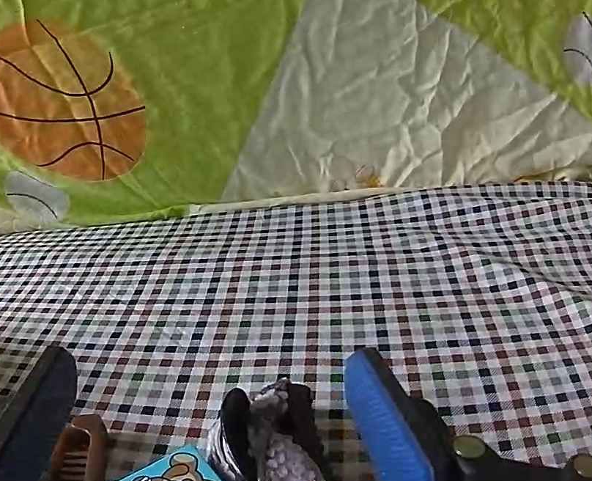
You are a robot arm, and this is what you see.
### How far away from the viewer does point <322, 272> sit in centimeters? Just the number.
31.5

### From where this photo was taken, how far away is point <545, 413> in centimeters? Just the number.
19.1

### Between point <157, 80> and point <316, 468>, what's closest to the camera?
point <316, 468>

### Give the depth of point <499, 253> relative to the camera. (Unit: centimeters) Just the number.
31.1

